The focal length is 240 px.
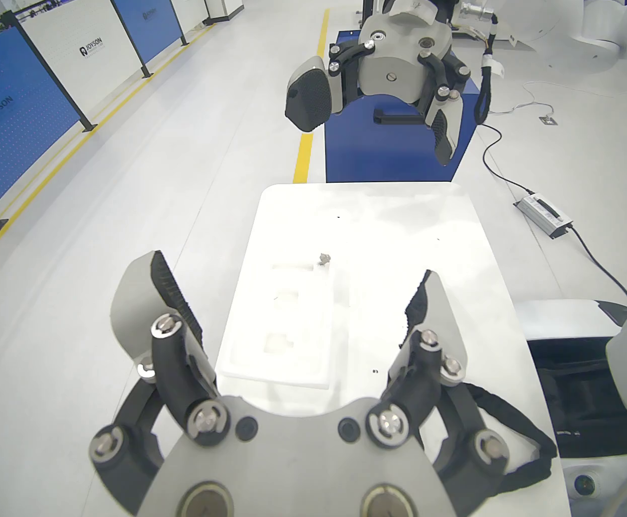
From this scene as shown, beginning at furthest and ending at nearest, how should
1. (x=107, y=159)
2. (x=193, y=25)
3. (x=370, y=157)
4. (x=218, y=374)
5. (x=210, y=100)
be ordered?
(x=193, y=25) → (x=210, y=100) → (x=107, y=159) → (x=370, y=157) → (x=218, y=374)

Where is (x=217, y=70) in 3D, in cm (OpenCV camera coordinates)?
(-127.3, -252.4, 305.1)

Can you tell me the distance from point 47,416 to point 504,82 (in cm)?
421.3

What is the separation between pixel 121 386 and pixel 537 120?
3352mm

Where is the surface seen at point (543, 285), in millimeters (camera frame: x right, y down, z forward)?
(1119, 130, 1158)

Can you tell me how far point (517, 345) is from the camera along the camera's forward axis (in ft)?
1.478

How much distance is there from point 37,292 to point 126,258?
0.599 metres

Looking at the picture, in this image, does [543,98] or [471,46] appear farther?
[471,46]

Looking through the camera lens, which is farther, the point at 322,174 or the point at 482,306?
the point at 322,174

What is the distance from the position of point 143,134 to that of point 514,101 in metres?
3.532

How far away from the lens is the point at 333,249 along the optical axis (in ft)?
1.991

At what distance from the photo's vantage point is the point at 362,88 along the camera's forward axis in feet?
0.723

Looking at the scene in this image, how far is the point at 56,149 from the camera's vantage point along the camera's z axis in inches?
86.71

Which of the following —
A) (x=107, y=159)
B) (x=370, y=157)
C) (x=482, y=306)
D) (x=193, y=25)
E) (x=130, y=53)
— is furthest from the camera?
(x=193, y=25)

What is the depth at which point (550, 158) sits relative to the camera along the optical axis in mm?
1670

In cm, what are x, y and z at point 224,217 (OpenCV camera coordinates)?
(-57.4, -26.5, 152.9)

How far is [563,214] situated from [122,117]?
4.023m

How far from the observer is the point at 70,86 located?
220.0cm

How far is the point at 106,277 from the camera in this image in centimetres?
131.5

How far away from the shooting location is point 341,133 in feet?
2.239

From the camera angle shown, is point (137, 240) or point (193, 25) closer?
point (137, 240)

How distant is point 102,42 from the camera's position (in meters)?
2.453

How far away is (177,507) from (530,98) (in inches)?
129.66
